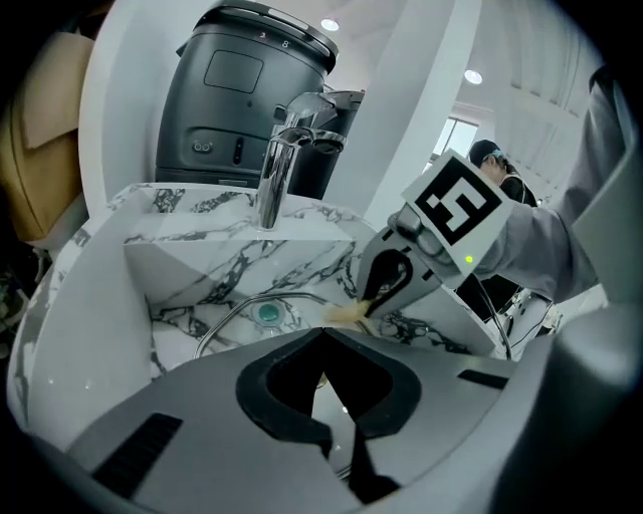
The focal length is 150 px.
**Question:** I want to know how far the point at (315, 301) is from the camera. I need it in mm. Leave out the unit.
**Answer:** 326

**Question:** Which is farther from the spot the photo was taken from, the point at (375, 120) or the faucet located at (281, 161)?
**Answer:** point at (375, 120)

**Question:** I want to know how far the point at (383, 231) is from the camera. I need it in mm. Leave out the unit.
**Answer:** 179

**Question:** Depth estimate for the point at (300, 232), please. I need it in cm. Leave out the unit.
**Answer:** 27.1

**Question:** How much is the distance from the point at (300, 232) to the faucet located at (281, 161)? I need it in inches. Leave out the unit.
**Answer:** 4.9

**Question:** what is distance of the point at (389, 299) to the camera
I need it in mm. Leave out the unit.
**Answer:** 167

